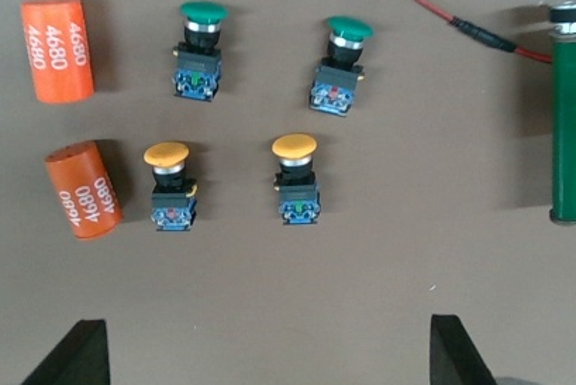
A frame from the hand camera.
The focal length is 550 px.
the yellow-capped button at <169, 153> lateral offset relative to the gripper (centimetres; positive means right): -11.2
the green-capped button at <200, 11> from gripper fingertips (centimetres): 32.1
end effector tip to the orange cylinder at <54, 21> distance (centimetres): 35.7
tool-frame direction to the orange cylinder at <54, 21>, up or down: up
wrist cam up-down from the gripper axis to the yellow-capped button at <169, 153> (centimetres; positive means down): -0.8
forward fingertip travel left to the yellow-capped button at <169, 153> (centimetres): 32.1
